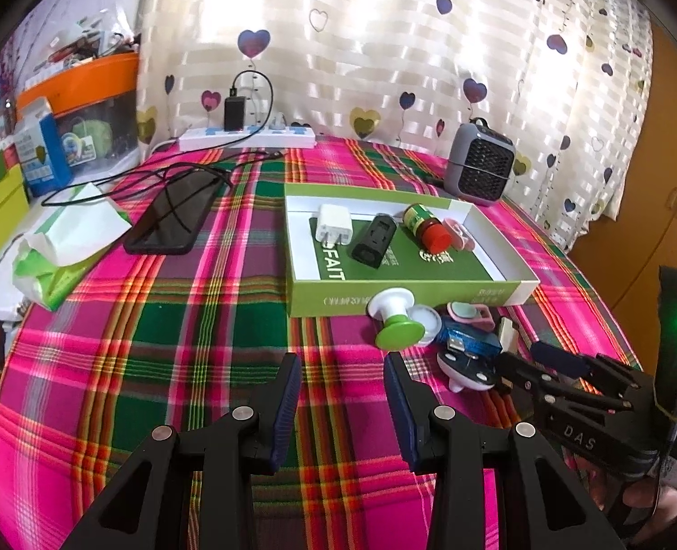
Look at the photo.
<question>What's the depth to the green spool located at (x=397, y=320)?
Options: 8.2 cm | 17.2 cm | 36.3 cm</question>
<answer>17.2 cm</answer>
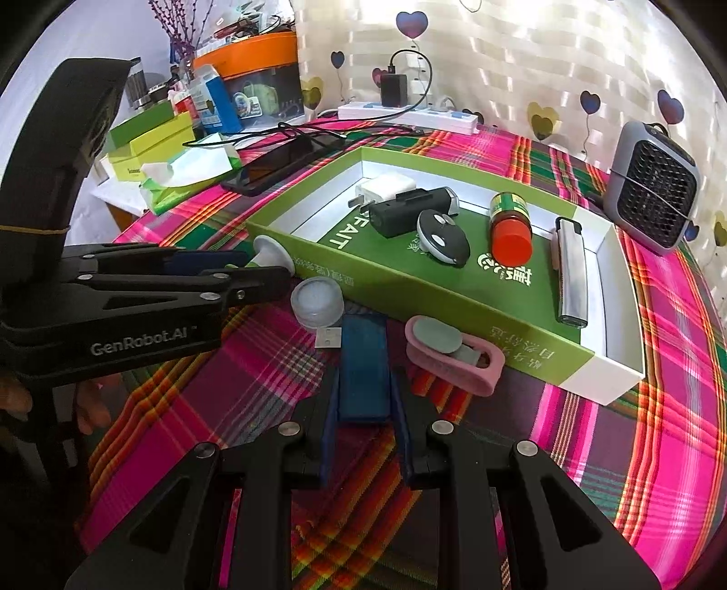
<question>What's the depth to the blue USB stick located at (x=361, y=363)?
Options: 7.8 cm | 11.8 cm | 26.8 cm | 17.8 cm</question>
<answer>11.8 cm</answer>
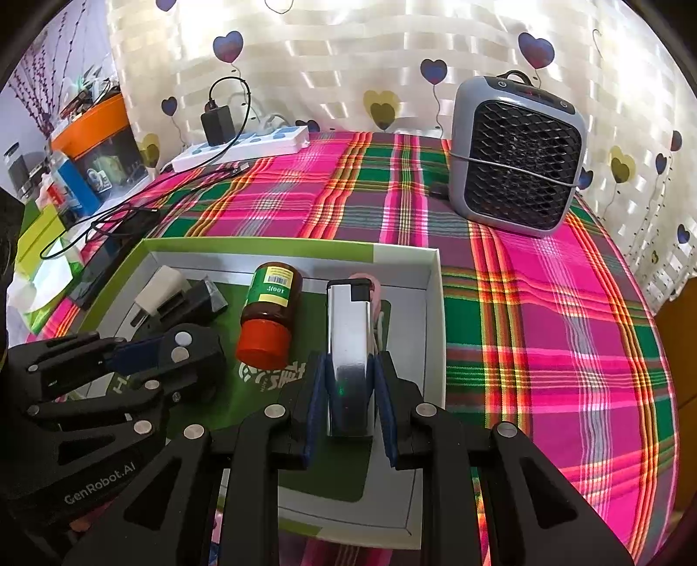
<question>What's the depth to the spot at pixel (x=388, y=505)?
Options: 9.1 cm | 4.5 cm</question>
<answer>9.1 cm</answer>
